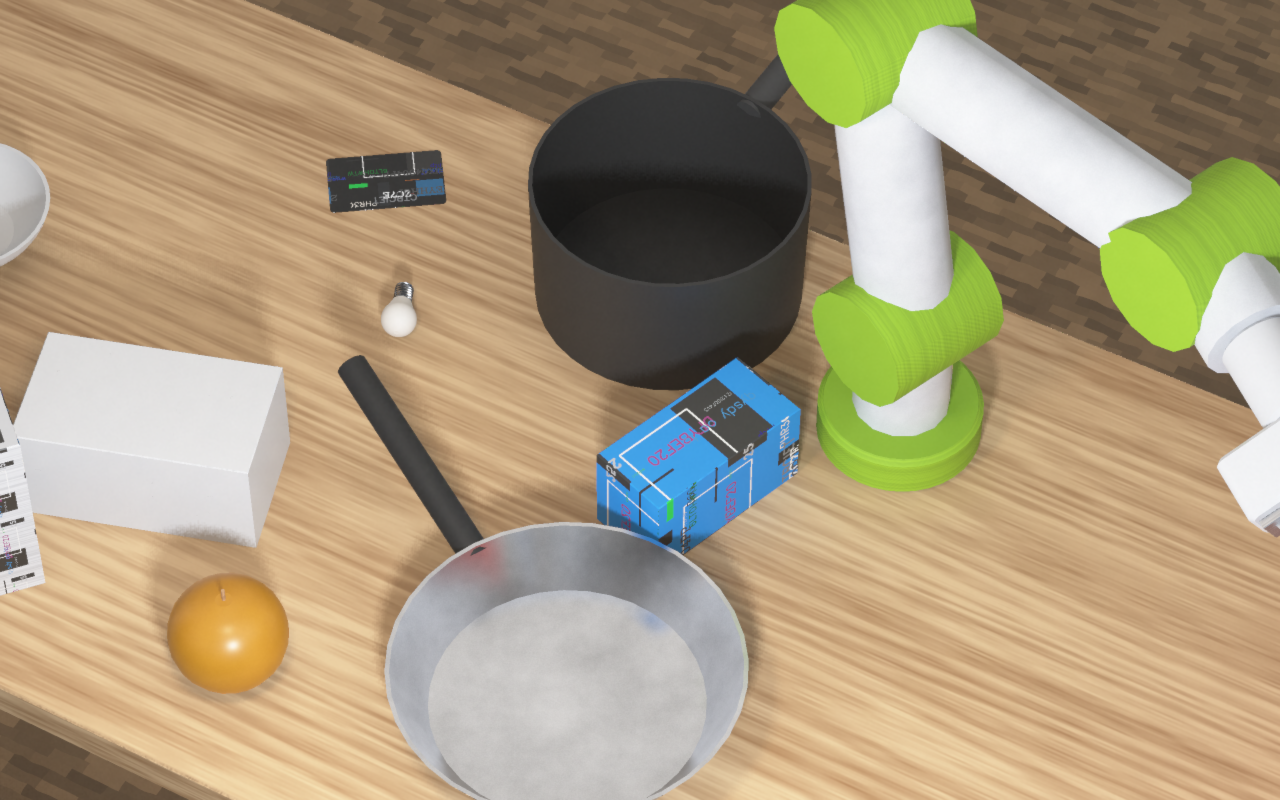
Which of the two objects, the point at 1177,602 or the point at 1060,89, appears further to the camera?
the point at 1060,89

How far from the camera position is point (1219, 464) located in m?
2.504

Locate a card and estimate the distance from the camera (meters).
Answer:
(385,181), 3.005 meters

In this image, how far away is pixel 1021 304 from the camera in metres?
3.998

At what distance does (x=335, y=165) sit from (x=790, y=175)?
0.352 m

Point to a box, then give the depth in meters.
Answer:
(700, 459), 2.746 meters

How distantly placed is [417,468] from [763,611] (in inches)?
10.03

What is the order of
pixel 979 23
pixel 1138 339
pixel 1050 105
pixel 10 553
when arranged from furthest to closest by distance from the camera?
pixel 979 23, pixel 1138 339, pixel 10 553, pixel 1050 105

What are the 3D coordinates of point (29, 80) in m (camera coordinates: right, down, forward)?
(-0.463, -0.242, 3.071)

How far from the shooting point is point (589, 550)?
275.0 cm

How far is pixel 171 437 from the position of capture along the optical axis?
107.98 inches

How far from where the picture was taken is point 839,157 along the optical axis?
2.660 meters

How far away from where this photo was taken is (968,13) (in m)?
2.586

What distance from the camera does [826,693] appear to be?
8.895 feet

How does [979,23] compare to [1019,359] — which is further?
[979,23]

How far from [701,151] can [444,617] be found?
44.1cm

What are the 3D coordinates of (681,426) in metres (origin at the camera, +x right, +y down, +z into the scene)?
(0.028, 0.018, 2.764)

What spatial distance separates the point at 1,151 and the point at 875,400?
2.274 feet

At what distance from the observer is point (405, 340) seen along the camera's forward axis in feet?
9.538
